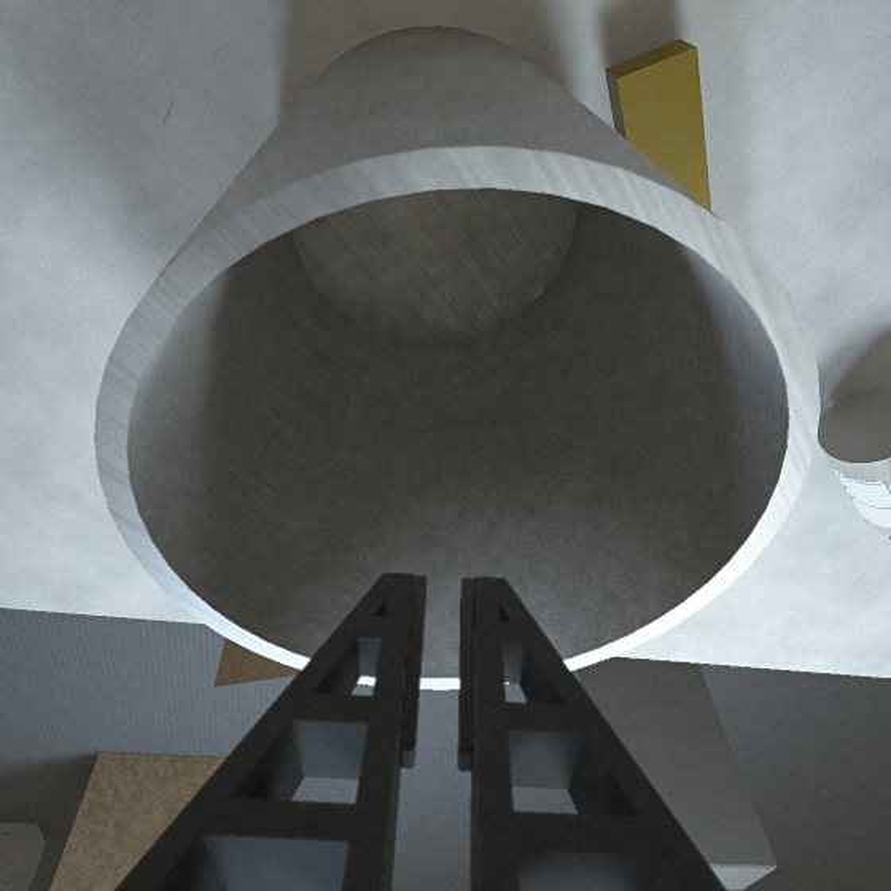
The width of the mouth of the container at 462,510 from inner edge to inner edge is 118 mm.
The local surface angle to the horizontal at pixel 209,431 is 88°.
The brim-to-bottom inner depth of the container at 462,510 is 150 mm.
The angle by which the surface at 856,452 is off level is 90°.
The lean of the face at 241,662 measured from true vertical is 0°.
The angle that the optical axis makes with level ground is 50°.
